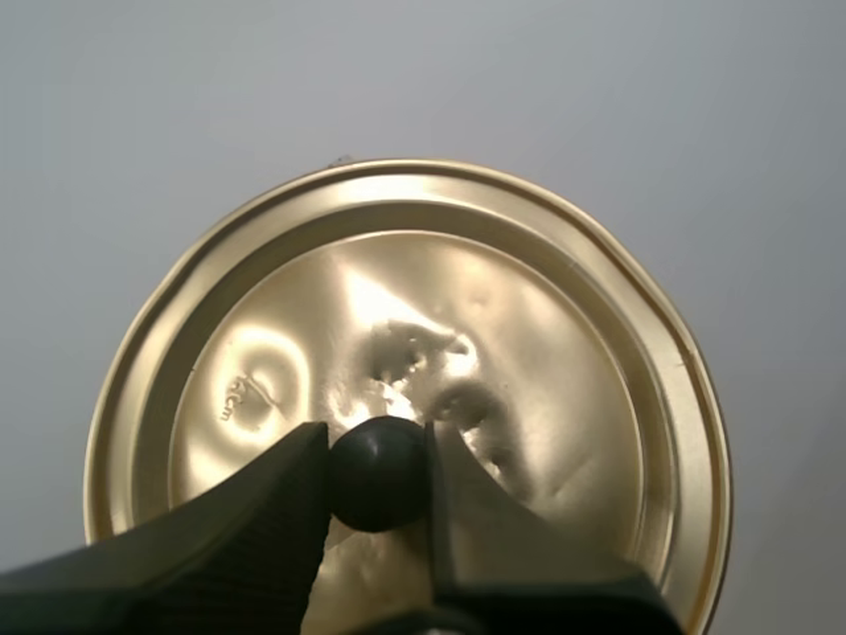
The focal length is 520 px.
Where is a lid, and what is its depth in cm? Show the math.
Location: (415, 290)
Edge pixels: (130, 329), (721, 420)
Size in the image = sqrt((721 - 130)^2 + (420 - 329)^2) = 598 px
Actual size: about 16.0 cm
Depth = focal length * actual size / size in the image = 520 * 16.0 / 598 = 13.9 cm
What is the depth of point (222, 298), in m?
0.146
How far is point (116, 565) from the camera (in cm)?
6.2
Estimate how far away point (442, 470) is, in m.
0.091
